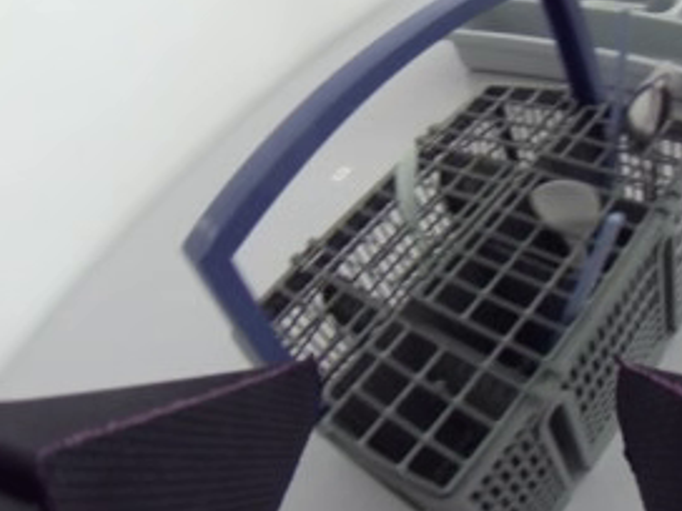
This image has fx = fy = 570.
Operator: how far behind the organizer @ <678, 6>, depth-wise, is the spot at pixel <111, 6>? Use centimetres. A rough figure will do.
Robot: 18 centimeters
Operator: the camera and the spot at pixel <68, 209> less than 150 centimeters apart? Reply YES or NO.
Robot: YES
Operator: Depth estimate for the basket @ <515, 296>, please. Use centimetres. A rough figure will do.
Robot: 22 centimeters
